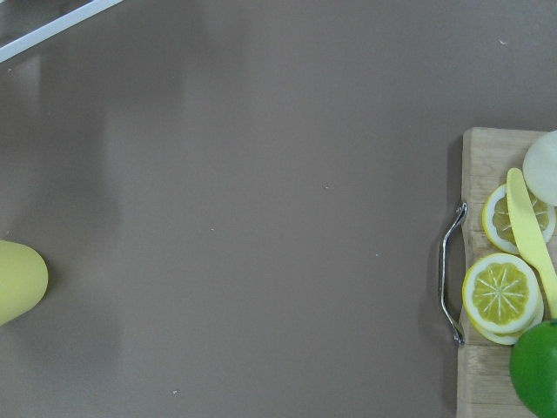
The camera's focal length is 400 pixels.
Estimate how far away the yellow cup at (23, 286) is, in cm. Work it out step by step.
Actual size ≈ 5.1 cm
Edge pixels: (23, 246), (23, 313)
Size in the image = 313 - 246 = 67 px
Depth = focal length * actual size / size in the image = 400 * 5.1 / 67 = 30.4 cm
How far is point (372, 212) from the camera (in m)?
0.337
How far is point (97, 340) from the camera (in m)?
0.325
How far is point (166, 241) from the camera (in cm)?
33.2
